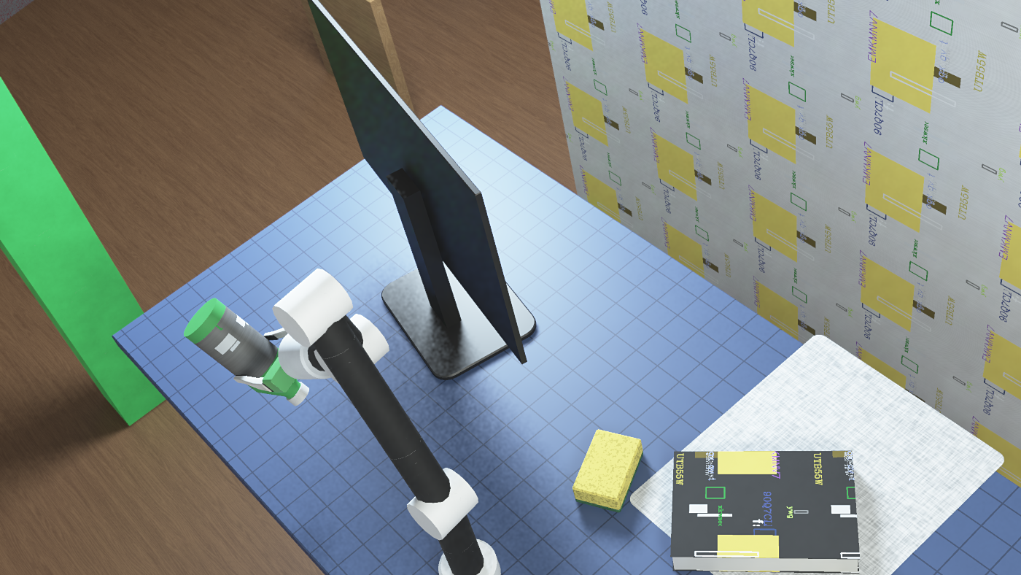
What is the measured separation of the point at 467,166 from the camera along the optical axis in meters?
2.11

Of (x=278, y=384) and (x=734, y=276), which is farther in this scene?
(x=734, y=276)

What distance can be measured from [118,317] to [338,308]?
1623mm

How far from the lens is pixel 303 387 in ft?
5.51

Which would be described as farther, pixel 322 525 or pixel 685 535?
pixel 322 525

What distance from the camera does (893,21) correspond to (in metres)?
1.62

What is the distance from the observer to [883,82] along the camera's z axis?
1.70 meters

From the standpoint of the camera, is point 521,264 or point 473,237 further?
point 521,264

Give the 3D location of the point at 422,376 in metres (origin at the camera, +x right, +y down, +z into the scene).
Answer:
(-0.126, 0.127, 1.832)

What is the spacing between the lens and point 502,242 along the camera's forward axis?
1978 millimetres

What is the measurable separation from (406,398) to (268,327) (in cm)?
27.8

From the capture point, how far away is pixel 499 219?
2013 mm

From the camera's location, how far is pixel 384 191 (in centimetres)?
210.3

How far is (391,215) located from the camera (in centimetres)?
206.2

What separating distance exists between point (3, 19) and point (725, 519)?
3493mm

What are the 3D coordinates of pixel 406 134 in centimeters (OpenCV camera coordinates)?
(-12.9, -19.0, 158.5)

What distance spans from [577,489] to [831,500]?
1.029ft
